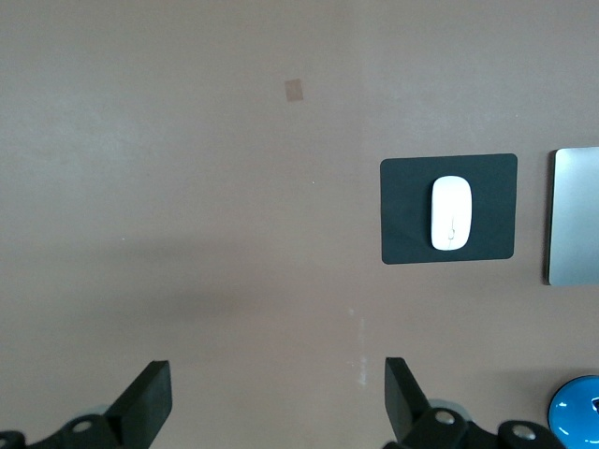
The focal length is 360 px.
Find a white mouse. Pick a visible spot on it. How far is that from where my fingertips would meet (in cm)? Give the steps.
Where the fingertips would meet: pixel (279, 365), depth: about 16.4 cm
White mouse: pixel (452, 194), depth: about 53.5 cm
Ahead = object depth - fingertip depth = 53.5 - 16.4 = 37.1 cm
Right of the fingertips: about 23.2 cm
Down from the fingertips: about -11.3 cm
Distance = sqrt(ahead^2 + right^2 + down^2) = sqrt(37.1^2 + 23.2^2 + (-11.3)^2) = 45.2 cm
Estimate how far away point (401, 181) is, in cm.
54.5
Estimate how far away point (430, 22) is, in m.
0.510
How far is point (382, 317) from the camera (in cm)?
57.7
